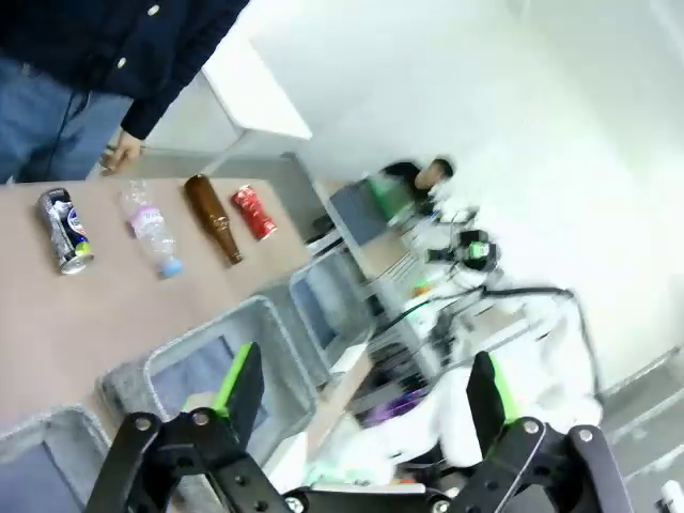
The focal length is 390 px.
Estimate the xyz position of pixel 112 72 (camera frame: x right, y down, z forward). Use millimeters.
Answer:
(-326, -285, 460)

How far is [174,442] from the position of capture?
86 mm

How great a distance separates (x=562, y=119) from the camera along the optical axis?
2.043 m

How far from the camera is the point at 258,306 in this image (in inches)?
22.80

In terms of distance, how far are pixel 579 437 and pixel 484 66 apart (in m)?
2.740

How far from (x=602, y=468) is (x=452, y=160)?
2599 millimetres

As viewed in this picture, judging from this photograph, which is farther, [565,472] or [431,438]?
[431,438]

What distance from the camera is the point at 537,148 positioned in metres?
2.153

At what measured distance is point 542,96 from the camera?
2091 mm

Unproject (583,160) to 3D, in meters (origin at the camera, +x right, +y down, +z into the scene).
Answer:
(1.550, -0.645, 2.003)

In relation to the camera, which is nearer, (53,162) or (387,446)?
(53,162)

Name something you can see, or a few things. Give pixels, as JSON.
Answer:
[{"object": "red can", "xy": [253, 210]}, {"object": "dark can", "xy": [64, 229]}]

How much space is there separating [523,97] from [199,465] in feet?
8.803

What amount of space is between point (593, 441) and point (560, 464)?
0.42 inches

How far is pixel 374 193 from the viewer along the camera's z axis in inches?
82.10

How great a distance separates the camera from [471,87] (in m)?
2.312

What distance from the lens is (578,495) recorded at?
2.84 inches

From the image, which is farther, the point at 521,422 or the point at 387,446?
the point at 387,446
